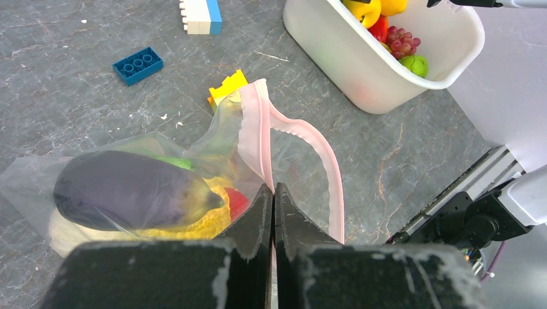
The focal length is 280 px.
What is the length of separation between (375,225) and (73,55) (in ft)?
1.785

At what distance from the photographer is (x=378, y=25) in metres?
0.575

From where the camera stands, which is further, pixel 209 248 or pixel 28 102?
pixel 28 102

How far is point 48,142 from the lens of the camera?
0.363 meters

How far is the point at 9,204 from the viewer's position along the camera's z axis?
0.329 m

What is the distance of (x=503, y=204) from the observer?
38.0cm

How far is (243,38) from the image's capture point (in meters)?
0.519

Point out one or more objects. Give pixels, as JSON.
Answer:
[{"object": "purple eggplant", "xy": [122, 190]}]

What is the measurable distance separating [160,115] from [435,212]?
0.507m

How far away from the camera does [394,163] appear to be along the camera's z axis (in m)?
0.530

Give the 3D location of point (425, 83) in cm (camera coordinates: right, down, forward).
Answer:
(21.7, -10.6, 40.8)

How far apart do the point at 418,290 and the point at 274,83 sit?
498 mm

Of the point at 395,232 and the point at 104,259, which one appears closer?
the point at 104,259

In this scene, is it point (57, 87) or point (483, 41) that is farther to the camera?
point (483, 41)

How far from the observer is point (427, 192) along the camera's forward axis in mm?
532

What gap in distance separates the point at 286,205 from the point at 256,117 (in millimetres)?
69

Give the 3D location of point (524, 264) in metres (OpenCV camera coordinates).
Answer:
(0.482, 0.215, 0.540)

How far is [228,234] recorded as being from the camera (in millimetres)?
85
